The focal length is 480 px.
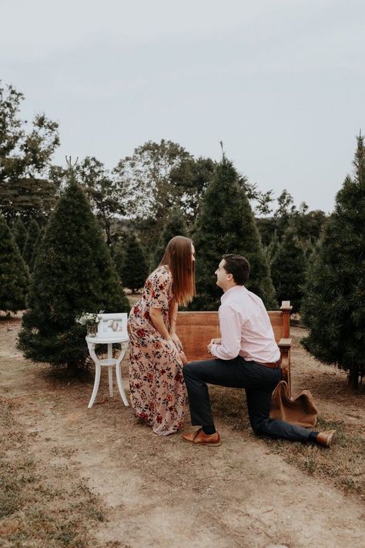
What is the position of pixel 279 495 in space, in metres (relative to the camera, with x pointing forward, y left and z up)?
(3.42, -0.70, -1.59)

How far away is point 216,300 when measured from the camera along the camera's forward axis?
6.79 metres

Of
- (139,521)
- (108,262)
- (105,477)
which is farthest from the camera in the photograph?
(108,262)

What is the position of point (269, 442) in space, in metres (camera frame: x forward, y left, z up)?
(4.41, -0.80, -1.57)

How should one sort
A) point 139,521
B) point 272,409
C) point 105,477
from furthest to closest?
point 272,409 → point 105,477 → point 139,521

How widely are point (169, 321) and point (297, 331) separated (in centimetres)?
844

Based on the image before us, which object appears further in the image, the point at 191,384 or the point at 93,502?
the point at 191,384

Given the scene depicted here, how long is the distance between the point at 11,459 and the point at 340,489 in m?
2.71

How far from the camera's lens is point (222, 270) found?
433 centimetres

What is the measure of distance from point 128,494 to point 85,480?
1.44 ft

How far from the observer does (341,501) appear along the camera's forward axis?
3316 mm

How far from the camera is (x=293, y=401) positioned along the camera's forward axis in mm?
4715

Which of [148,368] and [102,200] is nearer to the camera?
[148,368]

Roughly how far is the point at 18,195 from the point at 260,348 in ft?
109

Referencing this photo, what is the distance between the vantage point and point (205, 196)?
7027 mm

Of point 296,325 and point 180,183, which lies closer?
point 296,325

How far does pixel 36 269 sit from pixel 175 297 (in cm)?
286

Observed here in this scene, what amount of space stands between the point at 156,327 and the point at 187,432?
1102 millimetres

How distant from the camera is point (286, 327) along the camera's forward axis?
5473 millimetres

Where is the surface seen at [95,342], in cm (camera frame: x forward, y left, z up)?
(561, 103, -81)

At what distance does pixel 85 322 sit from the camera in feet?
19.1

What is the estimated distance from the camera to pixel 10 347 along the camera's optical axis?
9938mm

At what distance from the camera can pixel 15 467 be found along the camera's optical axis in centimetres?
391
